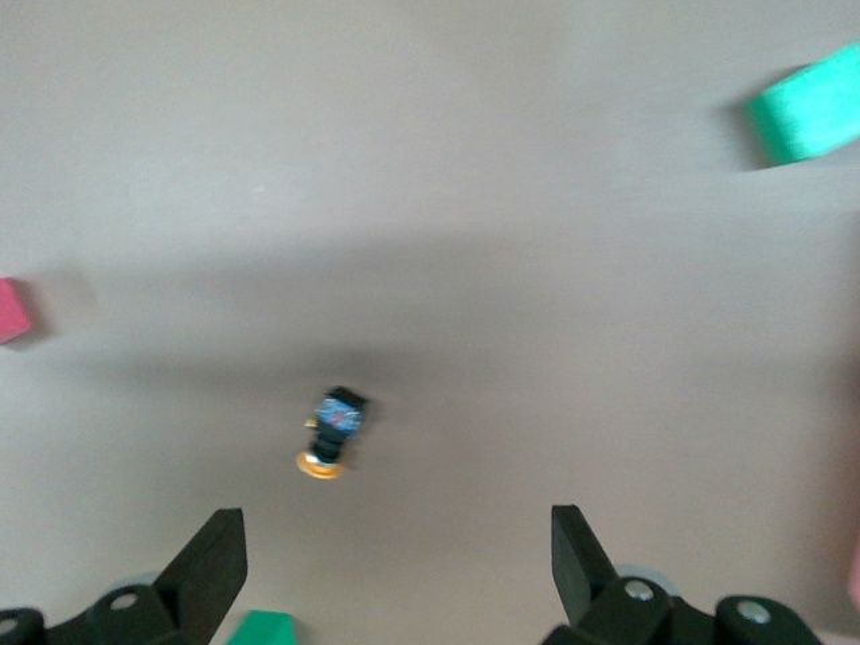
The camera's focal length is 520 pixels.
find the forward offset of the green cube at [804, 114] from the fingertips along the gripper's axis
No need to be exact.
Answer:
16 cm
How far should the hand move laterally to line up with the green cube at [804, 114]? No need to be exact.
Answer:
23 cm right
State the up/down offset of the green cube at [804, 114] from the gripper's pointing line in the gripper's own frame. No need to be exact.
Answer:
17 cm up
